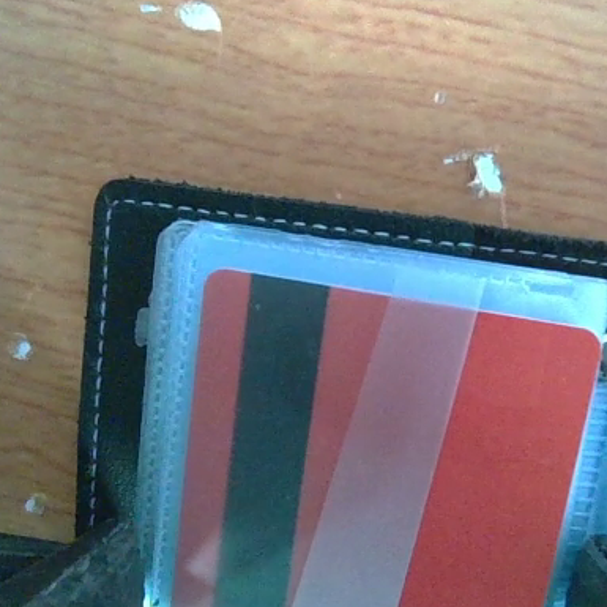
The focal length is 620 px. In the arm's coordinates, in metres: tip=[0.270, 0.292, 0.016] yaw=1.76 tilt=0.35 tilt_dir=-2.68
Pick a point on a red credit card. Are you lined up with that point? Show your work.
Red credit card: pixel (383, 443)
Going straight down, the gripper lands at: (363, 555)
Offset right in the picture ≈ 0.004 m
Offset up in the picture ≈ 0.021 m
Picture right, in the arm's axes = (cos(yaw), sin(yaw)) = (cos(1.76), sin(1.76)) = (-0.188, 0.982)
Picture up, in the arm's axes = (-sin(yaw), cos(yaw)) = (-0.982, -0.188)
Move = offset right · picture right + offset up · picture up = 0.004 · (-0.188, 0.982) + 0.021 · (-0.982, -0.188) = (-0.021, 0.000) m
Goal = tip + move = (0.270, 0.292) + (-0.021, 0.000) = (0.249, 0.292) m
Distance to move = √((-0.021)² + 0.000²) = 0.021 m
Lined up (within 0.02 m)? 0.021 ≥ 0.02, so no
